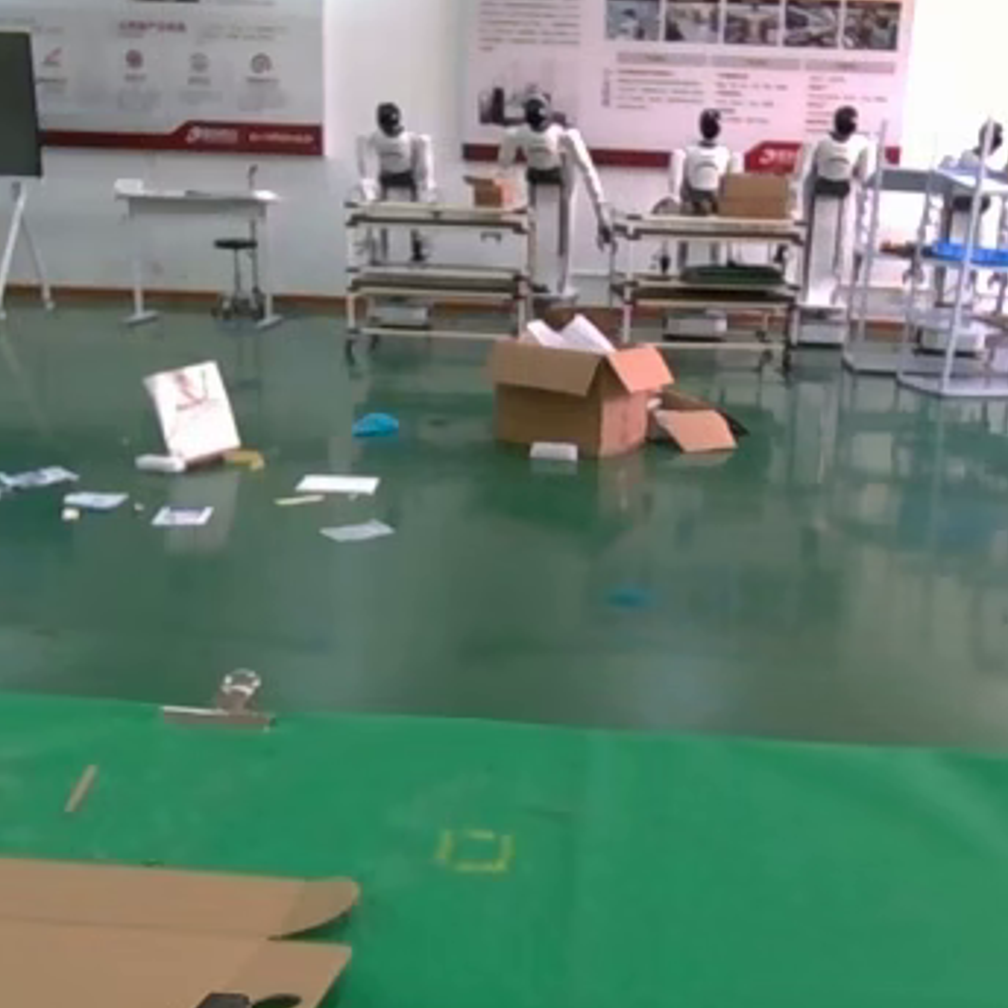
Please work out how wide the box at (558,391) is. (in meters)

0.35 meters.

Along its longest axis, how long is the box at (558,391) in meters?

0.59 meters.

